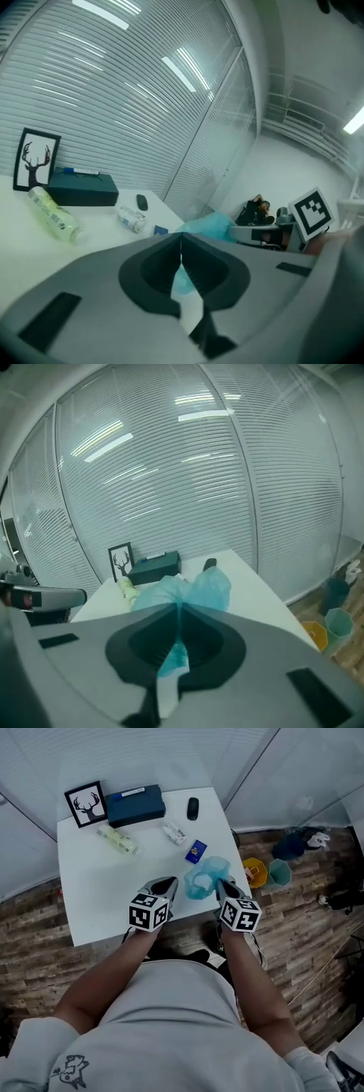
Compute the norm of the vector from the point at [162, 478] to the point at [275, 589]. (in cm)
~109.3 centimeters

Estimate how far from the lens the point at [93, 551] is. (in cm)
~64.2 centimeters

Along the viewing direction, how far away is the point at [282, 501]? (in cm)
~51.9 centimeters

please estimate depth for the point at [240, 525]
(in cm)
~58.8 centimeters

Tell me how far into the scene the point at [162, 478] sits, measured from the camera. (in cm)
~51.9 centimeters

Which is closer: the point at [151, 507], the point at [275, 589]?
the point at [151, 507]

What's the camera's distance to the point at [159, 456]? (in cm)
~48.2 centimeters

